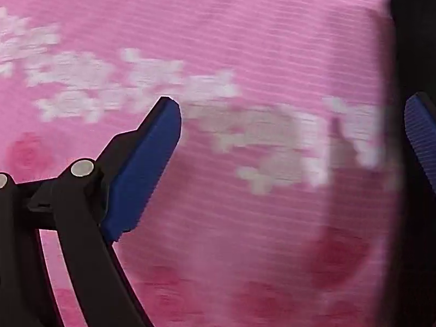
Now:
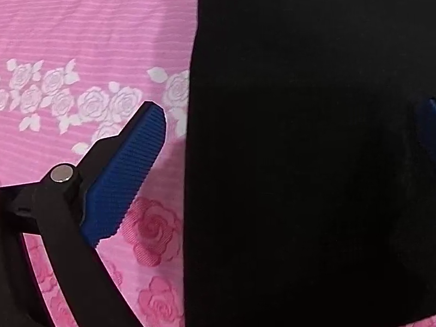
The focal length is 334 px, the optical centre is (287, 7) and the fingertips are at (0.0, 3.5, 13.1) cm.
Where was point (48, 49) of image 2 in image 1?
[189, 48]
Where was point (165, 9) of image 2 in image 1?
[333, 36]
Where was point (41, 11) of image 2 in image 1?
out of view
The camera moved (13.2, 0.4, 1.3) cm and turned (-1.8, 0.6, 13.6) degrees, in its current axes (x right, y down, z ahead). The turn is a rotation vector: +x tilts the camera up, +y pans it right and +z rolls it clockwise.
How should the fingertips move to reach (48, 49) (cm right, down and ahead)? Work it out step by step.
Same point in image 1: (189, 48)
Lens distortion: too large to triangulate
Estimated depth ~ 21.9 cm
Right of the camera ~ -19.5 cm
Down from the camera ~ 3.4 cm
From the fingertips = (right, down, depth) - fingertips = (-19.5, 3.4, 21.9) - (0.0, 3.5, 13.1) = (-19.5, -0.1, 8.8) cm
Would closing now pinch that exact spot? no
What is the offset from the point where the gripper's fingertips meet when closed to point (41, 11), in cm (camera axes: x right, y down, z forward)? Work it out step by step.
Same point in image 1: out of view, so can't triangulate
Estimated depth ~ 24.9 cm
Right of the camera ~ -23.0 cm
Down from the camera ~ 0.4 cm
From the fingertips = (right, down, depth) - fingertips = (-23.0, 0.4, 24.9) - (0.0, 3.5, 13.1) = (-23.0, -3.1, 11.8) cm
Would closing now pinch that exact spot? no
